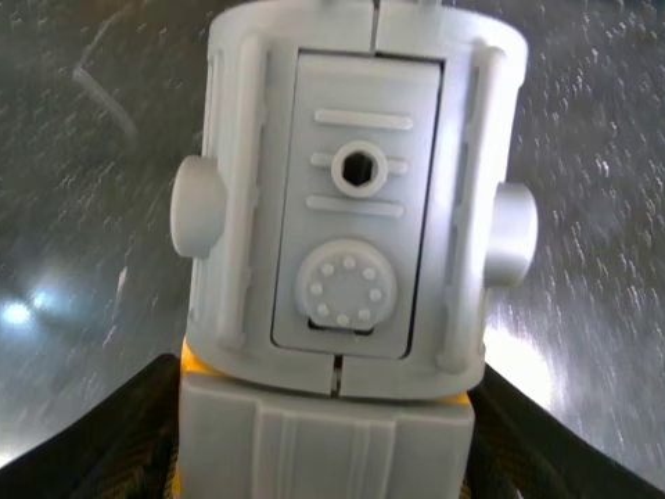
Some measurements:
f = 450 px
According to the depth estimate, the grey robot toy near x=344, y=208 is 6.1 centimetres from the camera.
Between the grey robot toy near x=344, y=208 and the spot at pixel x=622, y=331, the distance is 11.9 centimetres.
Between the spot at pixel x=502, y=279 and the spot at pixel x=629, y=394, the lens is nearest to the spot at pixel x=502, y=279.
